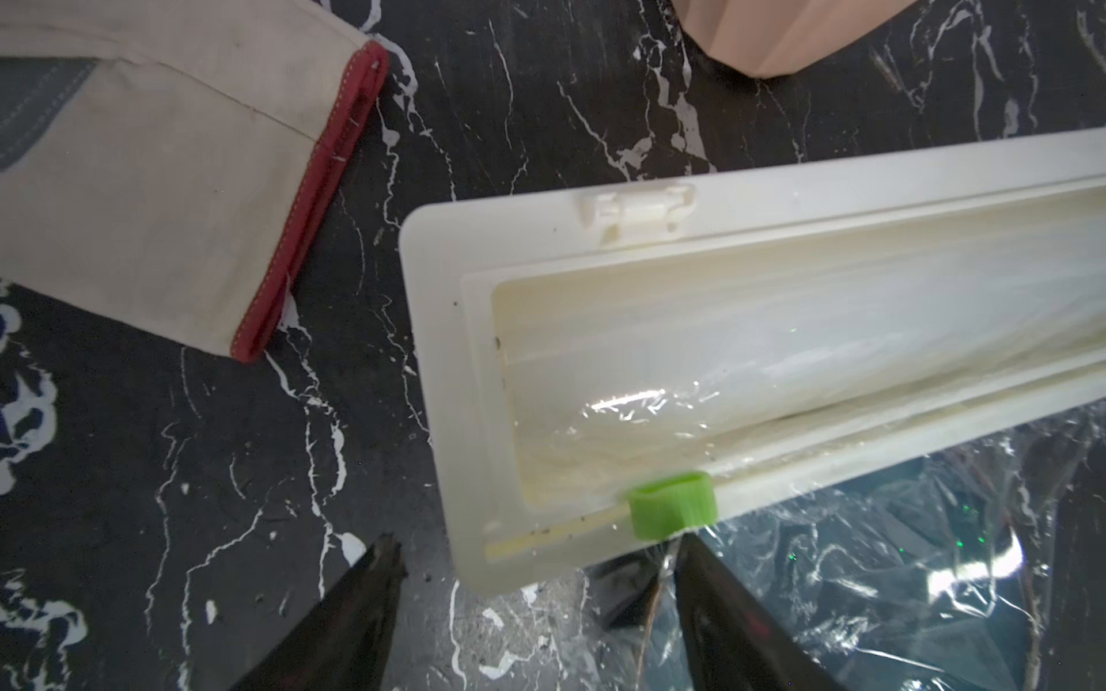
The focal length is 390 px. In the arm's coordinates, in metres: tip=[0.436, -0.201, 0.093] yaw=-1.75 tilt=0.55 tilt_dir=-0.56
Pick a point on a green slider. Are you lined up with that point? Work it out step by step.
Green slider: at (674, 505)
Spot straight below the gripper: (539, 552)
Gap right in the picture ≈ 0.034 m
Gap up in the picture ≈ 0.010 m
Picture right, in the arm's axes = (cos(yaw), sin(yaw)) = (cos(-1.75), sin(-1.75)) = (-0.178, -0.984)
Picture up, in the arm's axes = (-sin(yaw), cos(yaw)) = (0.984, -0.178)
Move = gap right * picture right + gap up * picture up = 0.034 * (-0.178, -0.984) + 0.010 * (0.984, -0.178) = (0.004, -0.035) m
Goal = tip + move = (0.436, -0.201) + (0.004, -0.035) = (0.440, -0.236) m
Length of the move = sqrt(0.004^2 + (-0.035)^2) = 0.035 m
Lined up (within 0.02 m)? 0.035 >= 0.02, so no
